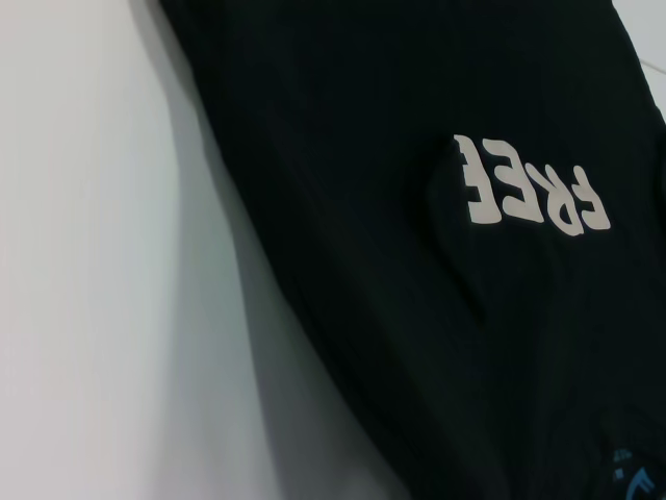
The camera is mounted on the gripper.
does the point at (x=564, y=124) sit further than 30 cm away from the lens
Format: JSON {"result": true}
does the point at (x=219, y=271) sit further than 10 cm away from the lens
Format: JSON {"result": true}
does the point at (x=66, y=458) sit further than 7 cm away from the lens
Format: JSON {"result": true}
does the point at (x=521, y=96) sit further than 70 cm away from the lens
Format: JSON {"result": false}
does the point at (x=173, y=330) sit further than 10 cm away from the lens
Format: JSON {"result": true}
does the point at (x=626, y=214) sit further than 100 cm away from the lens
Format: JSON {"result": false}
